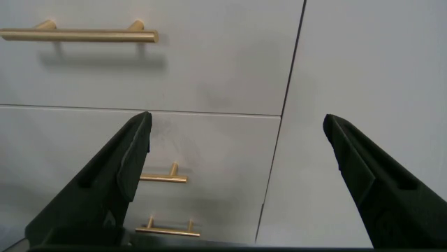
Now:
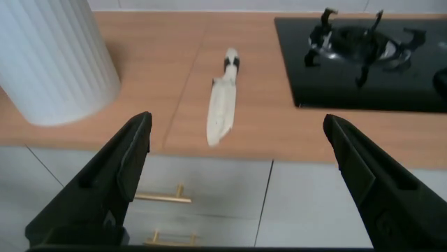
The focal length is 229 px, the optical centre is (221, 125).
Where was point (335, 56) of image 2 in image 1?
out of view
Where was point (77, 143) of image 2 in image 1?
out of view
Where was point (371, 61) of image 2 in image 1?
out of view
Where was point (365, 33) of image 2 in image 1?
out of view
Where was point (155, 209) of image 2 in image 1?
[103, 114]
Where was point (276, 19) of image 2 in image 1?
out of view
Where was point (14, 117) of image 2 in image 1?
out of view
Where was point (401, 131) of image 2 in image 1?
out of view
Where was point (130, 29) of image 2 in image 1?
out of view
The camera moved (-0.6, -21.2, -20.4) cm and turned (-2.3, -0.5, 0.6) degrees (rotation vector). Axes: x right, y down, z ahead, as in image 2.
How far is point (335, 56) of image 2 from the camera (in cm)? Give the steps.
Same point in image 1: out of view, so can't triangulate
Depth ≈ 50.0 cm
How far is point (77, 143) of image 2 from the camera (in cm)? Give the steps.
Same point in image 1: out of view, so can't triangulate
Depth ≈ 32.7 cm
